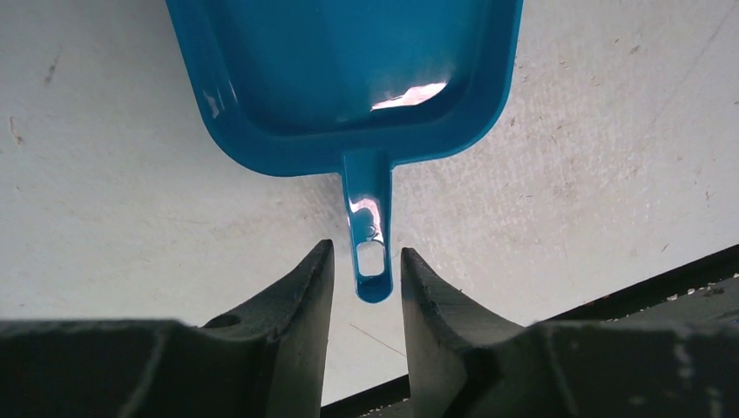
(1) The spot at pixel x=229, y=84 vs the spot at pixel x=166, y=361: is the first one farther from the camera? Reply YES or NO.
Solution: YES.
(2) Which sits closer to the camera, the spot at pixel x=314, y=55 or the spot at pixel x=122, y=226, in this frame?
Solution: It looks like the spot at pixel x=314, y=55 is nearer.
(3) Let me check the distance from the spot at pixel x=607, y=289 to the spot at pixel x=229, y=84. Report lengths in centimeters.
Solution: approx 26.7 centimeters
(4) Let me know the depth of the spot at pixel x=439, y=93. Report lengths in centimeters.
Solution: About 16.1 centimeters.
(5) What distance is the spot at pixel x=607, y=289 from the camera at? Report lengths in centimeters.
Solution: Roughly 25.7 centimeters from the viewpoint.
